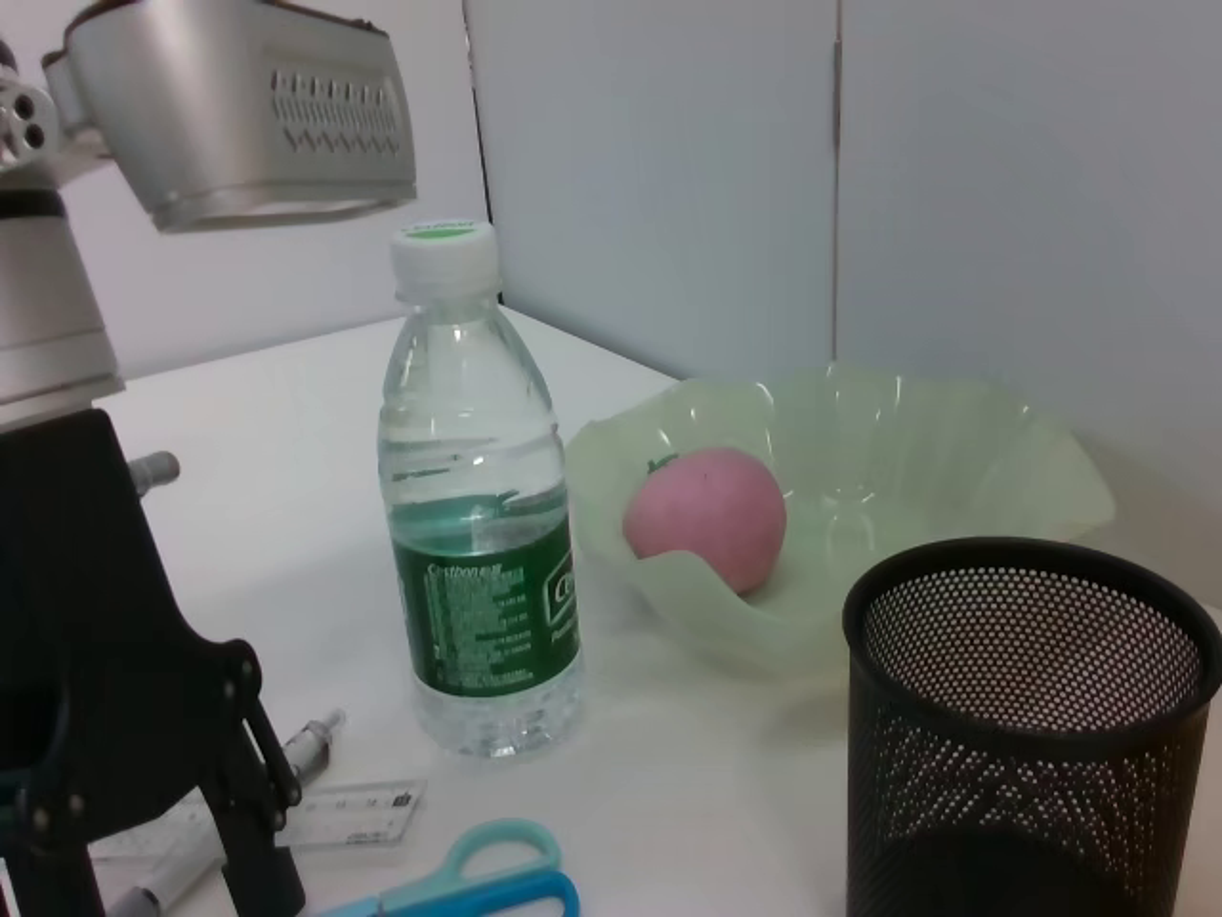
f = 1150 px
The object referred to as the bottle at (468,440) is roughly 17.8 cm long.
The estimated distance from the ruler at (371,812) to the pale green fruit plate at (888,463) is 28.2 cm.
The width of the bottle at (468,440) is 5.8 cm.
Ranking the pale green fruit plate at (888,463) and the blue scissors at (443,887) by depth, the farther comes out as the pale green fruit plate.
